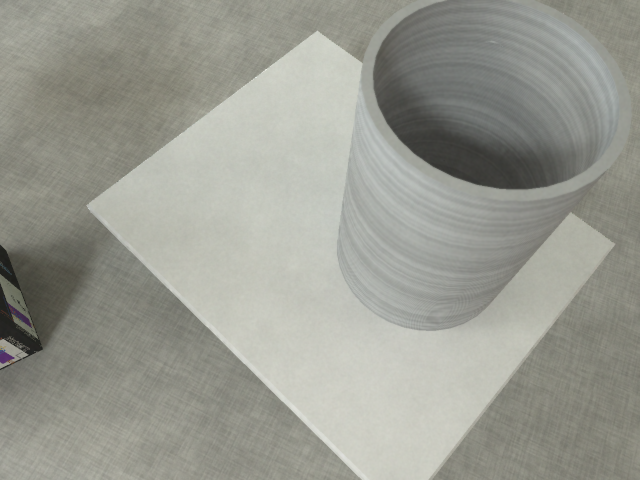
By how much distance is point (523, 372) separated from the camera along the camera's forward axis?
304 mm

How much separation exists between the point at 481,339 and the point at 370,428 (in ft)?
0.18

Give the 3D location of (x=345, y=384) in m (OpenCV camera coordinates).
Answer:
(0.009, 0.052, 0.208)

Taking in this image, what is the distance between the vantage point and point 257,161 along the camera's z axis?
24.9 cm

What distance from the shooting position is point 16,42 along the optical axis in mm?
394

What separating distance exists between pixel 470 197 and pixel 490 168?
9.3cm

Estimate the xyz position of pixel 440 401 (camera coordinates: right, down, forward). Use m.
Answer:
(0.043, 0.058, 0.206)

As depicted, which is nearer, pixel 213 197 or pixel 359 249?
pixel 359 249

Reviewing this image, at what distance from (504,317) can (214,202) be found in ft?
0.41

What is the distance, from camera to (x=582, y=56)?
157mm

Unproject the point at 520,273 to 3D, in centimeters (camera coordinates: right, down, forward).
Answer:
(8.1, 1.3, 23.0)

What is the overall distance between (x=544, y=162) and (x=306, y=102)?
0.12 meters

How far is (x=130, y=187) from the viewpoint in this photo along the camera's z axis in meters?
0.24

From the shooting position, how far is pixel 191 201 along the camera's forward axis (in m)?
0.24

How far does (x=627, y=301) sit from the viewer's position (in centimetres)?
32.4

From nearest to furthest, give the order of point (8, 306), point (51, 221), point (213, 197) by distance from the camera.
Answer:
point (213, 197), point (8, 306), point (51, 221)

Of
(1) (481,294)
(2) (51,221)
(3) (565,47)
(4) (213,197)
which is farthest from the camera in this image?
(2) (51,221)

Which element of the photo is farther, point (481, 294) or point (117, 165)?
point (117, 165)

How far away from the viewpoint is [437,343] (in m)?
0.22

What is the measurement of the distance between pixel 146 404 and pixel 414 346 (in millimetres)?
150

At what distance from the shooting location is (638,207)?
35.3 centimetres

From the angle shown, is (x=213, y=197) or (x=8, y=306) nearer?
(x=213, y=197)

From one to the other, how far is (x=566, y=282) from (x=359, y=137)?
12.4 centimetres
